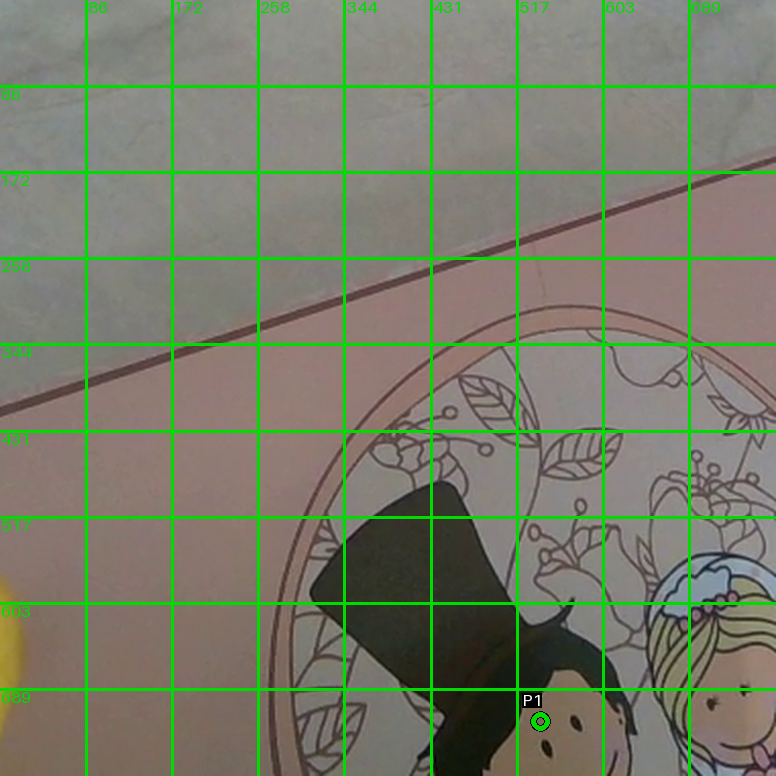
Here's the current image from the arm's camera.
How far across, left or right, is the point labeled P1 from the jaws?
18 millimetres to the right.

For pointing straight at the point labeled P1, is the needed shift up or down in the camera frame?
Down.

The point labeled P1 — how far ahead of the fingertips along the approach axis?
Roughly 13 millimetres.

